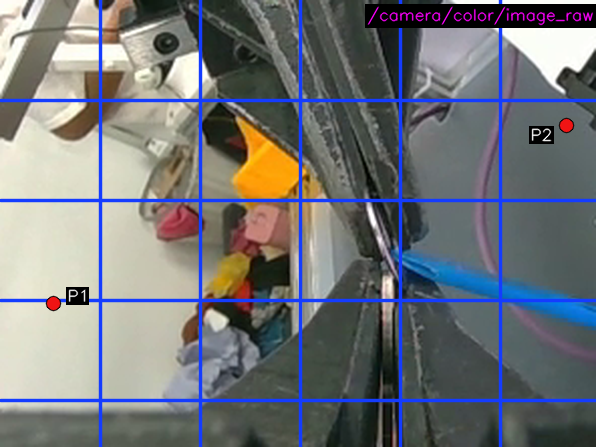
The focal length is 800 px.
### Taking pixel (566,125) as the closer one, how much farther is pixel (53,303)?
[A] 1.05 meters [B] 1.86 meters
[B]

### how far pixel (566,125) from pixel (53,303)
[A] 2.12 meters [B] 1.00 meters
[A]

